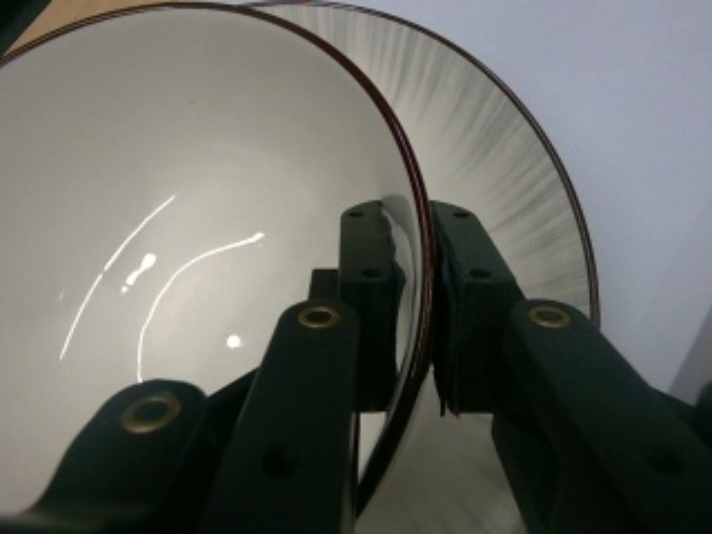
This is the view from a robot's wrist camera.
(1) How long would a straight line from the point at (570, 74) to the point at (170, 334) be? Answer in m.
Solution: 0.159 m
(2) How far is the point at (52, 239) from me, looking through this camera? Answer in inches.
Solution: 5.7 in
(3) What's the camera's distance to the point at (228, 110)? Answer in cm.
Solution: 13.4 cm
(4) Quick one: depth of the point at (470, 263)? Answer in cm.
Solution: 8.6 cm
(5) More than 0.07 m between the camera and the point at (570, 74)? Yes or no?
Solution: yes
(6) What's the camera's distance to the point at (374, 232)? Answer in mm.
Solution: 98 mm
